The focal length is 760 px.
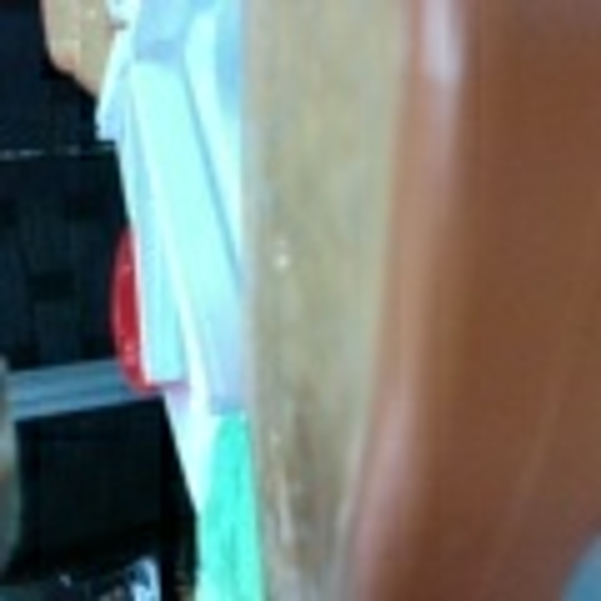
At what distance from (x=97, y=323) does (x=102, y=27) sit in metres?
0.509

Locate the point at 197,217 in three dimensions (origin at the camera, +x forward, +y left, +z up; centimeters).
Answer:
(14.2, 2.4, 2.0)

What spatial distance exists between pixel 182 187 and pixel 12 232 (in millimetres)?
565

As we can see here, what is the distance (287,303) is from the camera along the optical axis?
60 mm

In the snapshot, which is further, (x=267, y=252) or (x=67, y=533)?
(x=67, y=533)

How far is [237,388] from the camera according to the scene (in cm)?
12.7

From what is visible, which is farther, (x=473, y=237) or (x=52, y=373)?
(x=52, y=373)

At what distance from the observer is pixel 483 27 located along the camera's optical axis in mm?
26

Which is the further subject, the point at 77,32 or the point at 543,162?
the point at 77,32

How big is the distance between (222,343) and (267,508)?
0.052 metres

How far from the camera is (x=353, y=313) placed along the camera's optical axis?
0.127 ft

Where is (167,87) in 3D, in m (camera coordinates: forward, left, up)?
(0.155, 0.032, 0.048)

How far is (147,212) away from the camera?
0.609 feet

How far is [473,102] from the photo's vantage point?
0.026 m

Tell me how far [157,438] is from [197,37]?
69.4 centimetres

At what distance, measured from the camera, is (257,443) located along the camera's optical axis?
89 millimetres

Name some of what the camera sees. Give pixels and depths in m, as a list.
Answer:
- tomato [127, 313]: 0.275 m

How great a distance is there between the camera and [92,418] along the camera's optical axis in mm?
770
